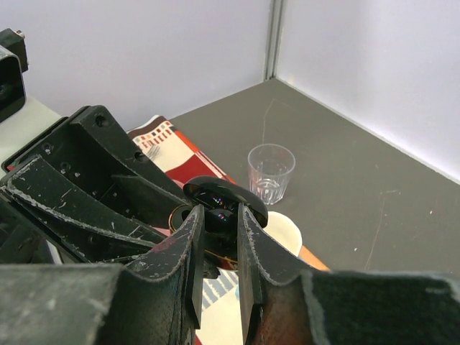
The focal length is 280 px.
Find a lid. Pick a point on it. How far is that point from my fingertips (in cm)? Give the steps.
Where the fingertips would meet: pixel (222, 213), depth ≈ 14.9 cm
Lid: pixel (211, 192), depth ≈ 15.8 cm
Ahead = object depth − fingertip depth = 15.8 − 14.9 = 0.9 cm
Right of the fingertips ≈ -0.6 cm
Down from the fingertips ≈ -1.0 cm
Distance = √(ahead² + right² + down²) = √(0.9² + (-0.6)² + (-1.0)²) = 1.5 cm
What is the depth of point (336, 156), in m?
0.64
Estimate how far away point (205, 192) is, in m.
0.16
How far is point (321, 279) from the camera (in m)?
0.03
